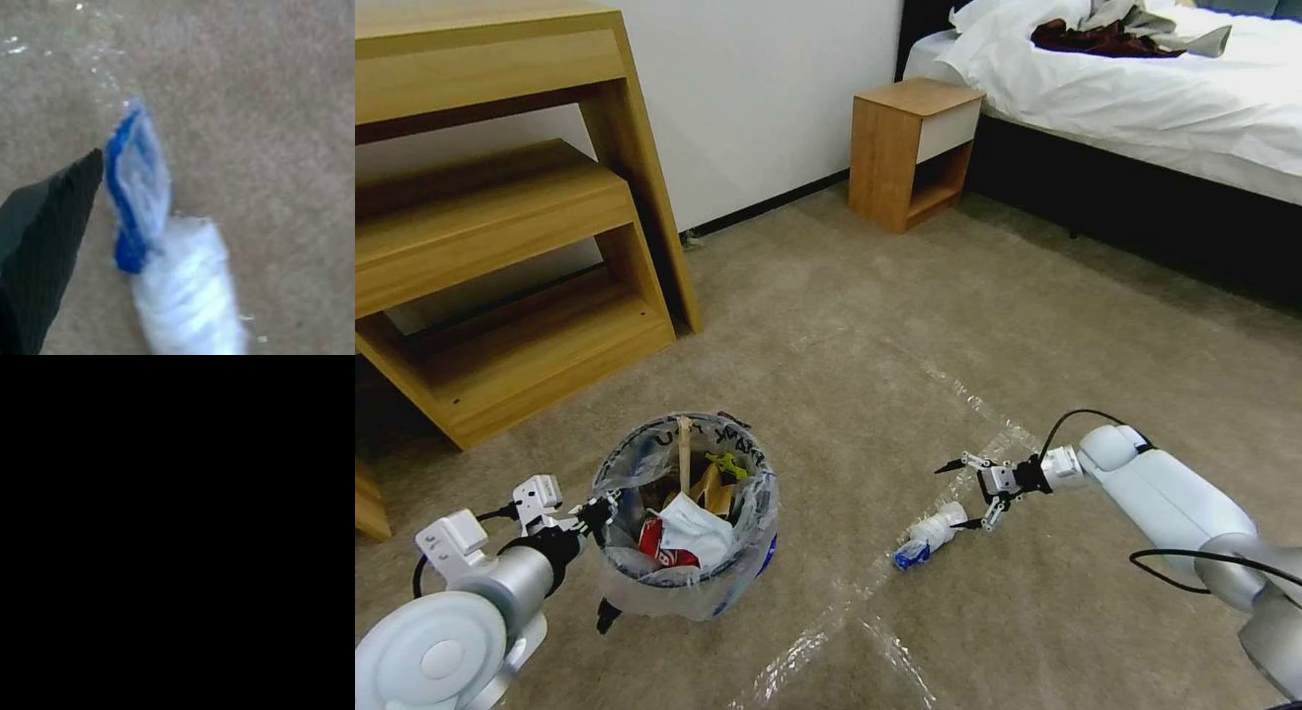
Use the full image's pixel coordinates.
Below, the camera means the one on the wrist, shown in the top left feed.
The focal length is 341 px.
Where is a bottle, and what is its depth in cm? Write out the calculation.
Pixel: (172, 268)
Edges: (116, 264), (220, 231)
Size in pixels = √((220 - 116)² + (264 - 231)²) = 109 px
Physical size ≈ 6.6 cm
Depth = focal length × physical size / size in pixels = 341 × 6.6 / 109 = 20.6 cm
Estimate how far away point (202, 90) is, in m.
0.310
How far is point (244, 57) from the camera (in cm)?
33.8
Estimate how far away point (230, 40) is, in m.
0.342
